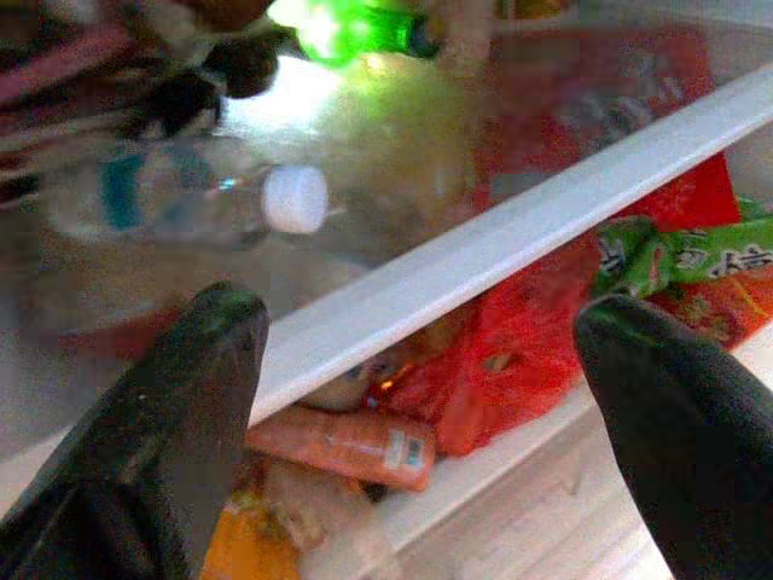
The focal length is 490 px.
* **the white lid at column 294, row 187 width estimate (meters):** 0.03
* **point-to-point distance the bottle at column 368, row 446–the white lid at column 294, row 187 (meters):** 0.19
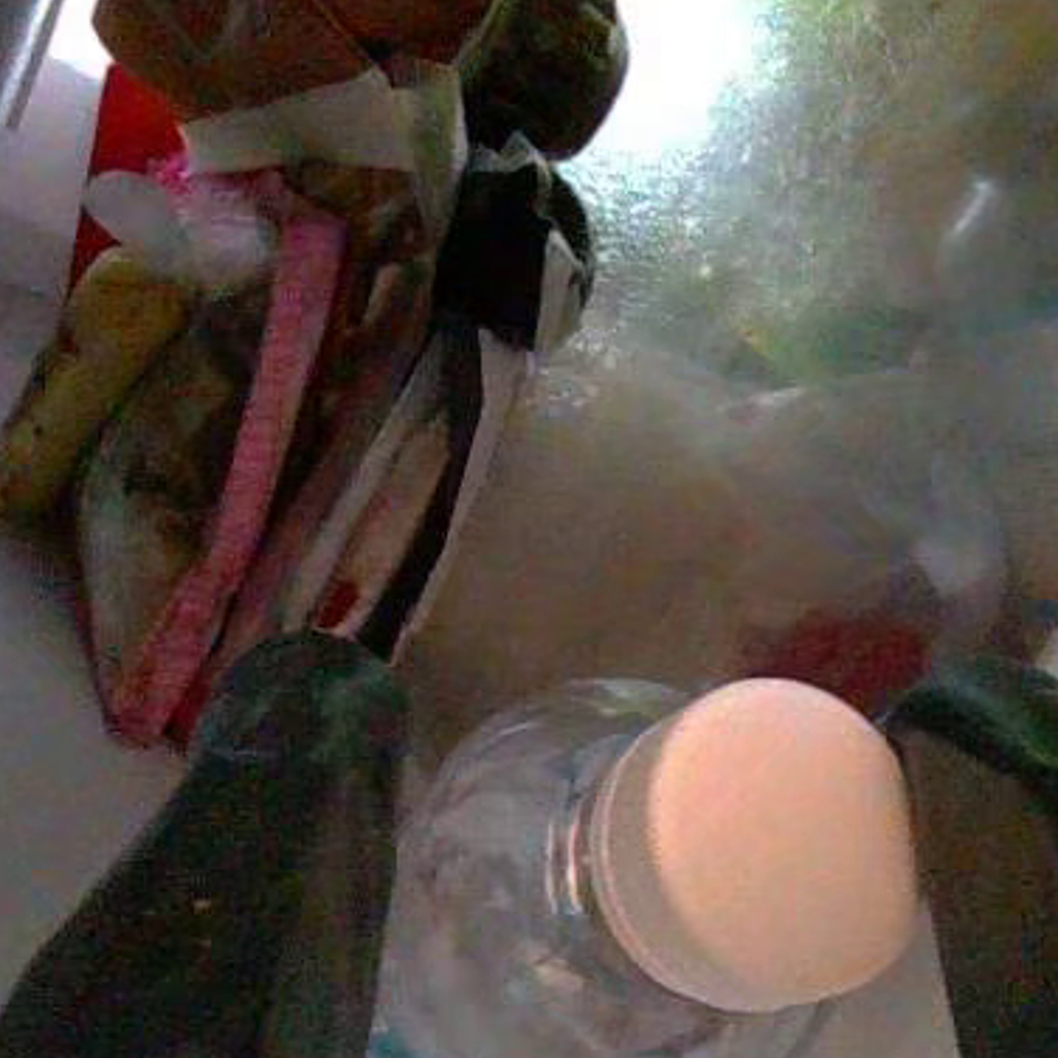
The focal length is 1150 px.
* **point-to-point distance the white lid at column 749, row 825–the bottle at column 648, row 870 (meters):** 0.01
